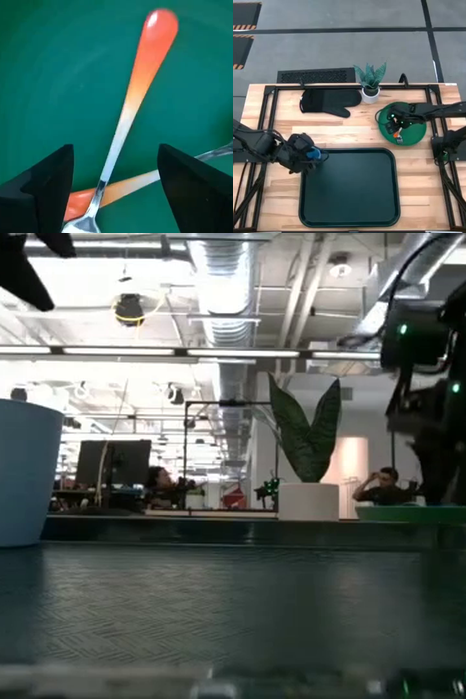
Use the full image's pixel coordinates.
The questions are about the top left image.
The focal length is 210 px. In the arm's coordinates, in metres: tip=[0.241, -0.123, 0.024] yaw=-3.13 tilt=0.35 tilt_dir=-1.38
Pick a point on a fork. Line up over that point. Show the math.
Fork: at (136, 84)
Spot straight below the gripper: (116, 148)
Gap right in the picture ~ 0.012 m
Gap up in the picture ~ 0.039 m
Picture right, in the arm's axes = (cos(yaw), sin(yaw)) = (cos(-3.13), sin(-3.13)) = (-1.000, -0.012)
Picture up, in the arm's axes = (-sin(yaw), cos(yaw)) = (0.012, -1.000)
Move = gap right * picture right + gap up * picture up = 0.012 * (-1.000, -0.012) + 0.039 * (0.012, -1.000) = (-0.012, -0.039) m
Target = tip + move = (0.241, -0.123) + (-0.012, -0.039) = (0.229, -0.162) m
Length of the move = sqrt((-0.012)**2 + (-0.039)**2) = 0.041 m
Lined up before the move (within 0.02 m)? 0.041 >= 0.02, so no
